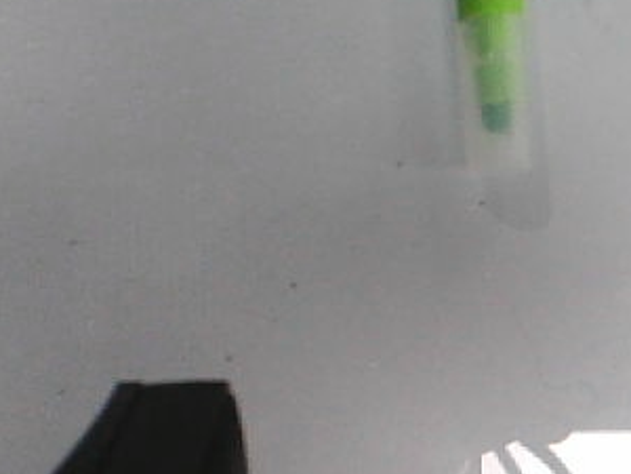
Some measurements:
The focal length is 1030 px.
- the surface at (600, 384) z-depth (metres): 0.24
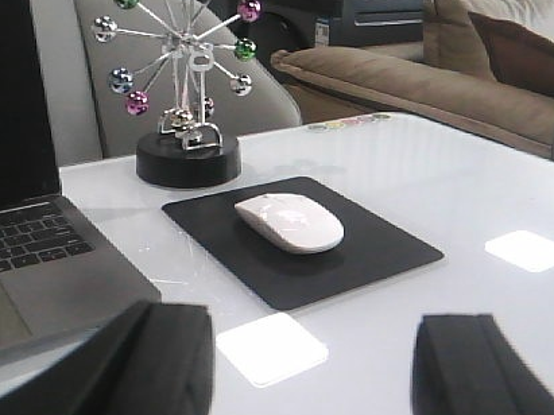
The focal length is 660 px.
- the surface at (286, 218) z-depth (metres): 0.54
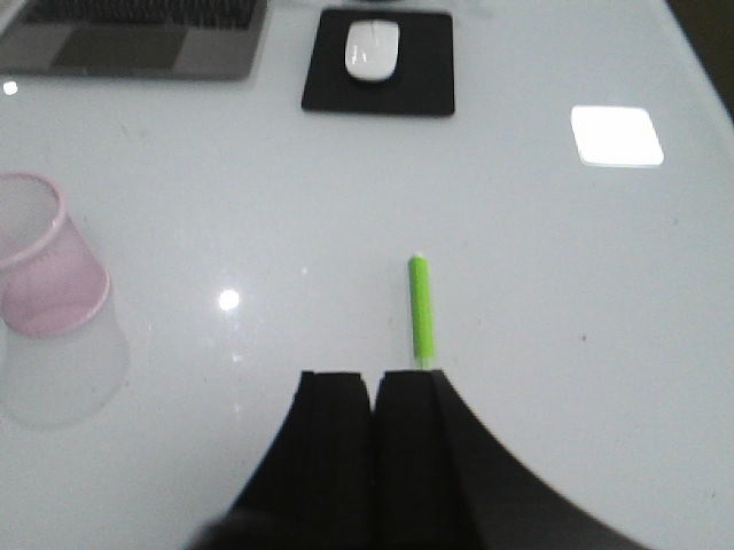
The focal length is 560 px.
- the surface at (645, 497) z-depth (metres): 0.37
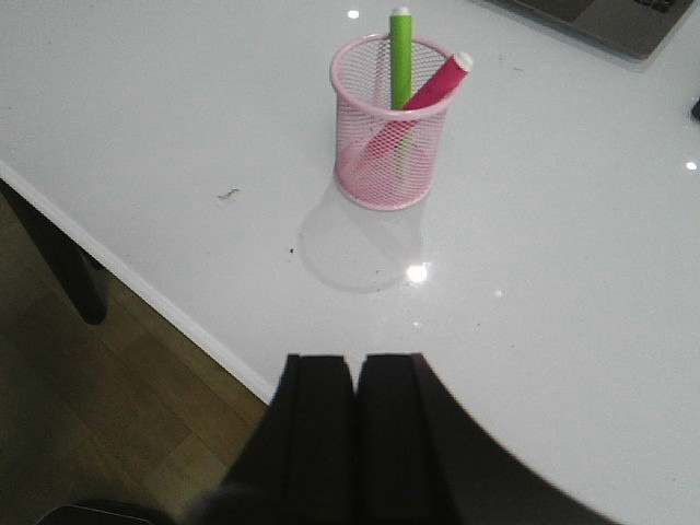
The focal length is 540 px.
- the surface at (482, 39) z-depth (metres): 0.56
